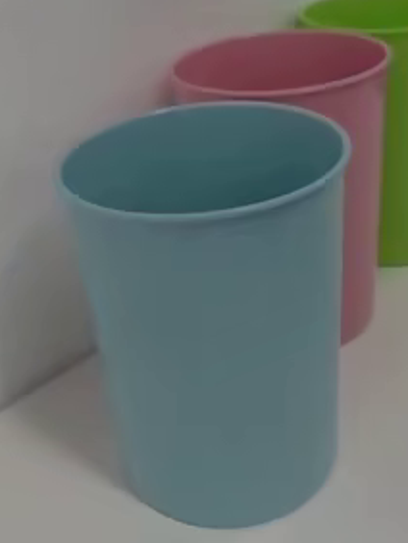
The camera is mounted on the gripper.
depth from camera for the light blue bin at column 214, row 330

Maybe 39.6 centimetres.

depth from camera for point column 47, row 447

Maybe 55.6 centimetres.

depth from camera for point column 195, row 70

Maybe 61.5 centimetres.

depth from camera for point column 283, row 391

Maybe 43.4 centimetres.

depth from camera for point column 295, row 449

Maybe 46.1 centimetres.

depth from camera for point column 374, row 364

Maybe 60.5 centimetres.

